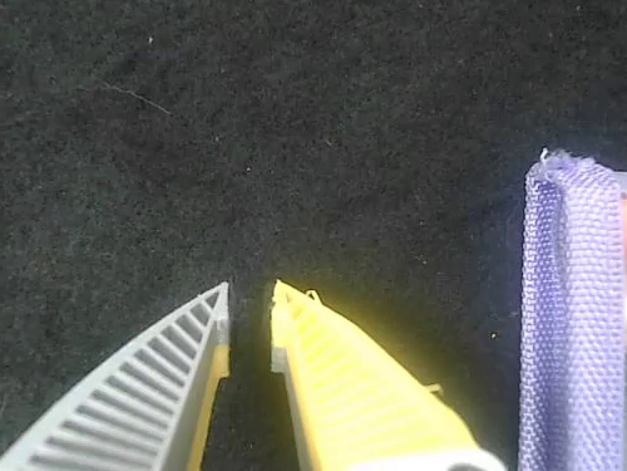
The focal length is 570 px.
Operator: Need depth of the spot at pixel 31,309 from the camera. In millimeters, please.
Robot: The spot at pixel 31,309 sits about 154 millimeters away.
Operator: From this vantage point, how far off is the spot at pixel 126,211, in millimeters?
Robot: About 155 millimeters.
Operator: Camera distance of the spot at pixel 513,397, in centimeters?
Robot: Close to 15.1 centimeters.
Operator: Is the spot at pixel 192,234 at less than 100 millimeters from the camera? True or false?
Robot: false
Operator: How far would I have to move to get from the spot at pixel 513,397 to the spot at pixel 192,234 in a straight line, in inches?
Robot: Around 3.7 inches.
